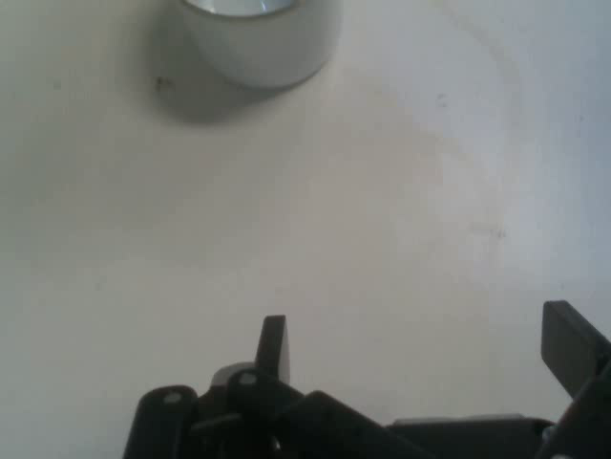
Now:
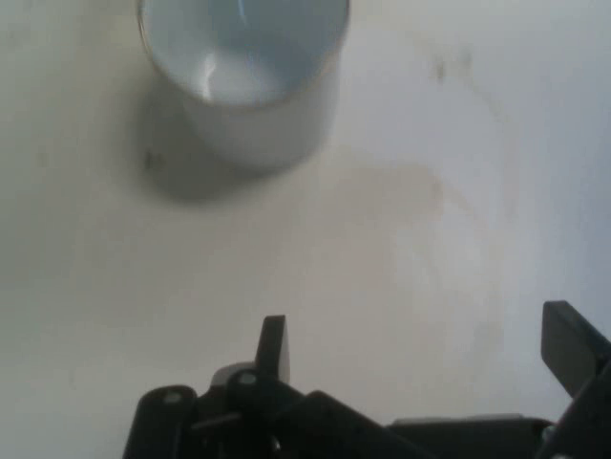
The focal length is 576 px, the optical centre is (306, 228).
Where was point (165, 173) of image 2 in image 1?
[173, 96]
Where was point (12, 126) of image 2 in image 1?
[24, 54]
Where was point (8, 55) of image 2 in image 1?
out of view
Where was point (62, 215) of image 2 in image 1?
[77, 139]
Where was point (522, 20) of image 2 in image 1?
out of view
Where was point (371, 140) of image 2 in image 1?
[375, 56]
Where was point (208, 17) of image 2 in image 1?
out of view
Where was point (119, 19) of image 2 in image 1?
out of view
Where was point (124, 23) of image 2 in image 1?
out of view
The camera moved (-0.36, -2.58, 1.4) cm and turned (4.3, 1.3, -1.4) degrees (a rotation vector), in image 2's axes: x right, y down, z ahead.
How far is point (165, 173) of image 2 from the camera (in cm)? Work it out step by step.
In image 1: (173, 96)
Lens distortion: small
With the camera's turn undone = (173, 96) rotated by (-4.3, -1.3, 1.4) degrees = (164, 137)
Disparity in y = 137 − 173 = -36 px
Pixels from centre = 137 − 228 = -91 px
Depth = (focal length × move down − pixels from centre × move ahead) / disparity = (576 × (-2.58) − (-91) × 1.4) / (-36) = (-1486.08 − (-127.4)) / (-36) = -1358.68 / (-36) = 37.7 cm
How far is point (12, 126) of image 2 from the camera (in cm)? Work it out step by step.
In image 1: (24, 54)
Lens distortion: small
With the camera's turn undone = (24, 54) rotated by (-4.3, -1.3, 1.4) degrees = (17, 92)
Disparity in y = 92 − 126 = -34 px
Pixels from centre = 92 − 228 = -136 px
Depth = (focal length × move down − pixels from centre × move ahead) / disparity = (576 × (-2.58) − (-136) × 1.4) / (-34) = (-1486.08 − (-190.4)) / (-34) = -1295.68 / (-34) = 38.1 cm
